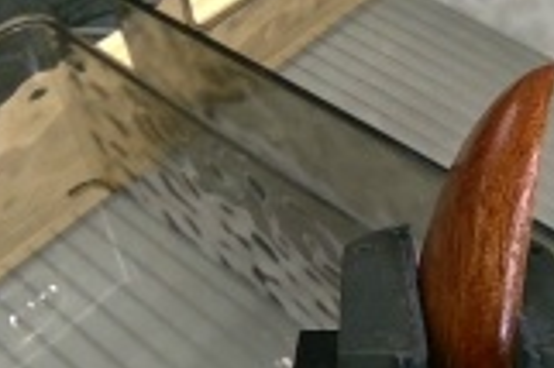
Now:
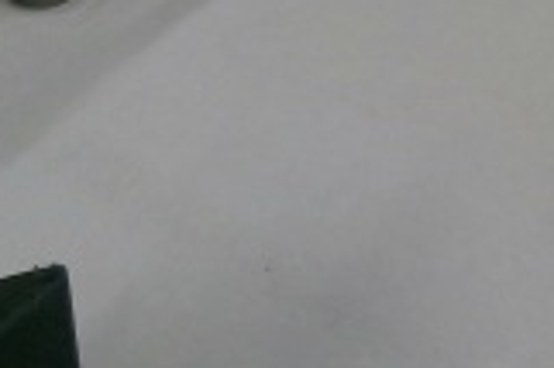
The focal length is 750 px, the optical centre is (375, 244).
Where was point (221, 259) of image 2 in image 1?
out of view
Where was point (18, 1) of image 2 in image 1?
out of view
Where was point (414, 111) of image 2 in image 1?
out of view
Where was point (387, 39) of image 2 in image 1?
out of view
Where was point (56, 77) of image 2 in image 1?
out of view
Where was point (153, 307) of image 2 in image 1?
out of view
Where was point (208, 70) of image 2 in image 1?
out of view
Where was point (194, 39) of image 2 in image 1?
out of view
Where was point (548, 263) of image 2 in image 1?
out of view
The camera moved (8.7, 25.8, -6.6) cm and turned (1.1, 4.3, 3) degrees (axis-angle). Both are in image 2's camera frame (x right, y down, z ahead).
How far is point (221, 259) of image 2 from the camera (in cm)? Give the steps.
Same point in image 1: out of view, so can't triangulate
Estimated depth: about 15.2 cm
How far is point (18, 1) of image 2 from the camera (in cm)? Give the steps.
Same point in image 1: out of view, so can't triangulate
Estimated depth: about 19.5 cm
